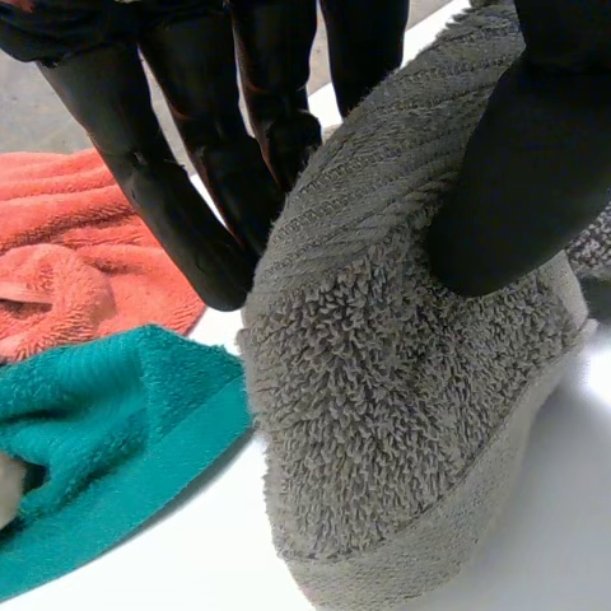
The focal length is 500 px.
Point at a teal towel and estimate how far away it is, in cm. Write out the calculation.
Pixel: (80, 420)
Edge pixels: (57, 349), (105, 550)
Apparent size = sqrt((105 - 57)^2 + (550 - 349)^2) = 207 px
Physical size: about 8.5 cm
Distance = focal length * physical size / apparent size = 500 * 8.5 / 207 = 20.5 cm
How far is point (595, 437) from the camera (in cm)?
12.9
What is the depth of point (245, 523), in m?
0.163
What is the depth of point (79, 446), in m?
0.203
